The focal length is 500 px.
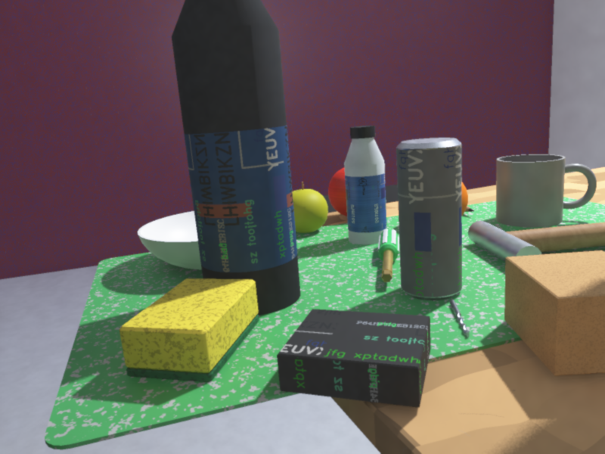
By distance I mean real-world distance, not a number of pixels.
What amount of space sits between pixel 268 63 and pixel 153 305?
20.6 centimetres

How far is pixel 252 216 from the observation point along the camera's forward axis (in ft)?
1.344

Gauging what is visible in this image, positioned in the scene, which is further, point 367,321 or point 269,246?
point 269,246

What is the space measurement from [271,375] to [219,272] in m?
0.121

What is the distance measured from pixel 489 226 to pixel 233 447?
1.359 m

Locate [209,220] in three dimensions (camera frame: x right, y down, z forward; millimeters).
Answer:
(-77, -5, 417)

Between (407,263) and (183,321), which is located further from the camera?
(407,263)

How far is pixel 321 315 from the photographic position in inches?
13.99

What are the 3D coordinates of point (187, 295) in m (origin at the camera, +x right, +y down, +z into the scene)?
(-0.088, 0.052, 0.385)

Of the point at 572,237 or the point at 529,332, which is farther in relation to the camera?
the point at 572,237

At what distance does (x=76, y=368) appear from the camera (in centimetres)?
36.2

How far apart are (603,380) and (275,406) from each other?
1.652 meters

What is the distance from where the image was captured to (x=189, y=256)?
519mm

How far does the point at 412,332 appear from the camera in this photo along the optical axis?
1.047 feet

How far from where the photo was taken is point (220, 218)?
1.348 ft

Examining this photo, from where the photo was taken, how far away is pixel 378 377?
28.7cm

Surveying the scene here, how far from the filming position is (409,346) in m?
0.301
